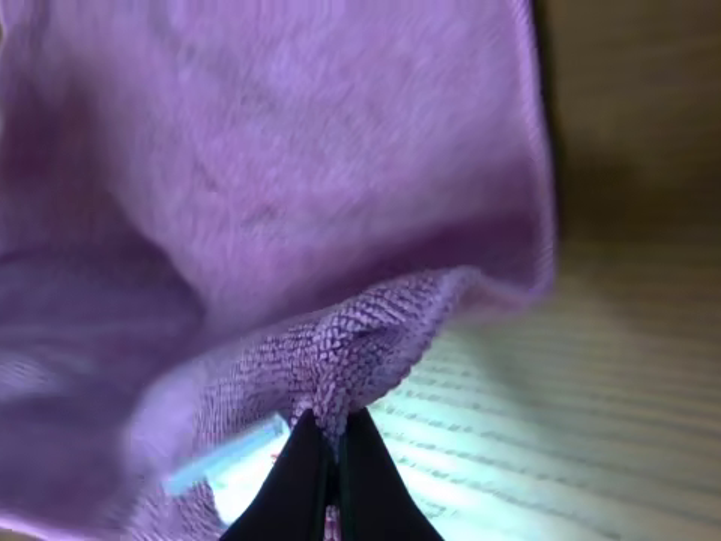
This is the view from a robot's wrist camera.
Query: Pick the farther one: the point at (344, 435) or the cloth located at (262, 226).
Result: The cloth located at (262, 226) is more distant.
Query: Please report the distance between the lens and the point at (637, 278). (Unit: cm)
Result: About 14.4 cm from the camera.
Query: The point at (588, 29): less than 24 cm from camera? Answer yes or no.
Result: yes
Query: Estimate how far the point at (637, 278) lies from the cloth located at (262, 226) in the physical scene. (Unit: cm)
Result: Roughly 12.9 cm in a straight line.
